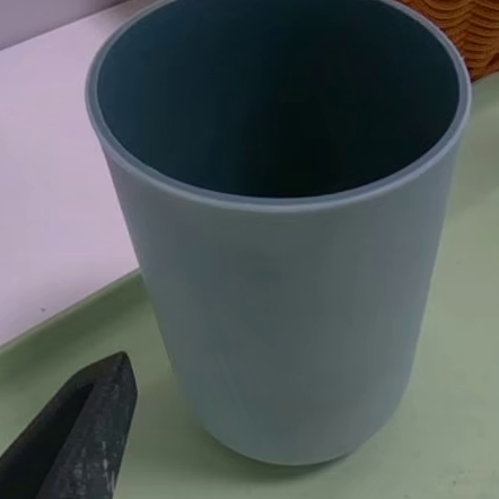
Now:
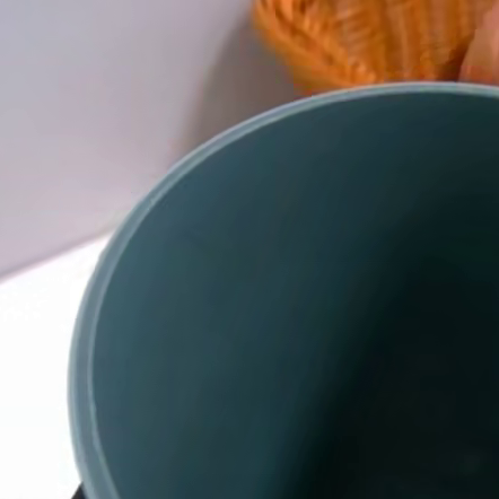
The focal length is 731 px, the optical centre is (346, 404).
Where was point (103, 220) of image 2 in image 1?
[31, 17]
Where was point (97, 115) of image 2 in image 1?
out of view
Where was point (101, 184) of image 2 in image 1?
out of view
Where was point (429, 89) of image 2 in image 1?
out of view
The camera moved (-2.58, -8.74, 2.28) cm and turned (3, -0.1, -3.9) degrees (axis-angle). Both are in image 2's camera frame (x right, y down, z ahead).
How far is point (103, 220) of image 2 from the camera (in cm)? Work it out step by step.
Match in image 1: (31, 17)
Lens distortion: too large to triangulate
Estimated depth ≈ 31.1 cm
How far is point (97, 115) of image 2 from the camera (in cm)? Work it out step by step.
Match in image 1: out of view, so can't triangulate
Estimated depth ≈ 27.7 cm
